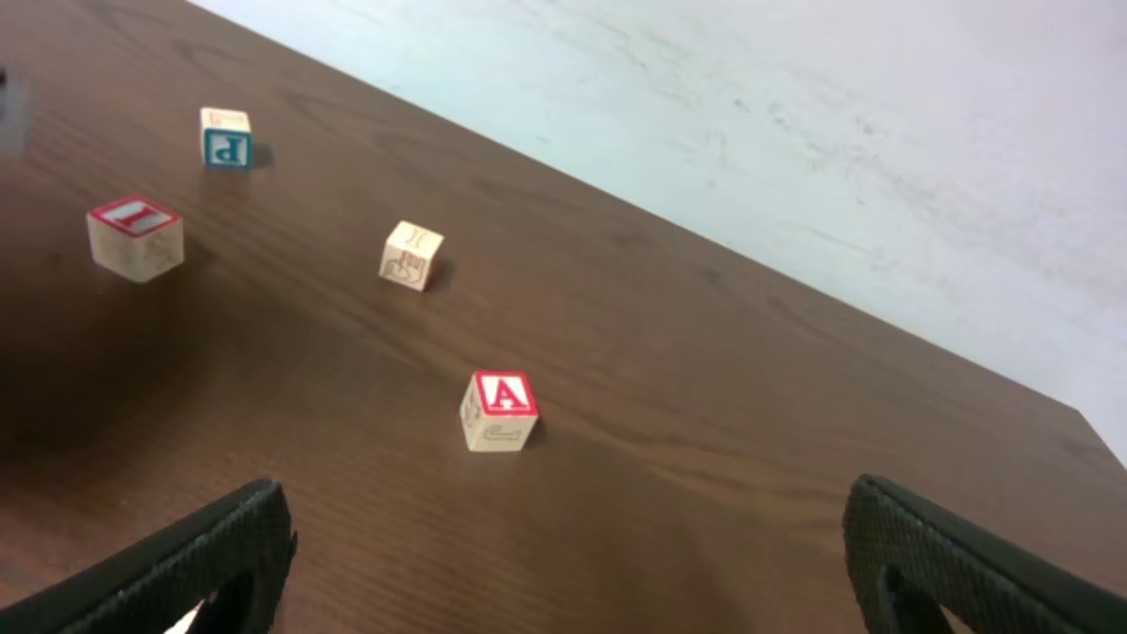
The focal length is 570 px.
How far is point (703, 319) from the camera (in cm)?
48.3
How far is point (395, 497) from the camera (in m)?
0.262
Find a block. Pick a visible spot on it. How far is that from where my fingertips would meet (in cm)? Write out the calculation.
Where the fingertips would meet: at (556, 524), depth ≈ 9.5 cm
Block: at (134, 228), depth ≈ 28.6 cm
Forward = object depth − fingertip depth = 28.6 − 9.5 = 19.1 cm
Right of the fingertips ≈ -21.4 cm
Down from the fingertips ≈ -7.9 cm
Distance = √(forward² + right² + down²) = √(19.1² + (-21.4)² + (-7.9)²) = 29.8 cm
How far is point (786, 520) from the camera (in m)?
0.340
